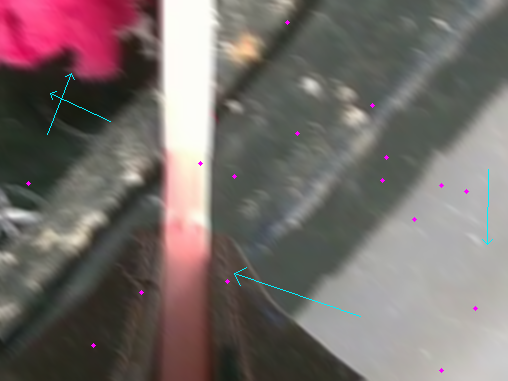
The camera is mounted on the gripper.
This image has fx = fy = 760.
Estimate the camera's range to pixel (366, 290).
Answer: From where the picture was taken, pixel (366, 290) is about 40.1 cm away.
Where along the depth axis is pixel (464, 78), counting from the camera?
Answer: Pixel (464, 78) appears at a camera distance of 35.7 cm.
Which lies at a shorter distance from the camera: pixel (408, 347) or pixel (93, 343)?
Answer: Of pixel (408, 347) and pixel (93, 343), nearest the camera position is pixel (93, 343).
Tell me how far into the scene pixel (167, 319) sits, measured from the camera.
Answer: From where the picture was taken, pixel (167, 319) is about 11.6 cm away.
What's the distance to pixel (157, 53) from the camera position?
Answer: Pixel (157, 53) appears at a camera distance of 26.1 cm.
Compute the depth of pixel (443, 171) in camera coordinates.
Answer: Pixel (443, 171) lies at roughly 38.4 cm from the camera.
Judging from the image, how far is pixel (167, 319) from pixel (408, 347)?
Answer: distance from pixel (167, 319) to pixel (408, 347) is roughly 35.8 cm
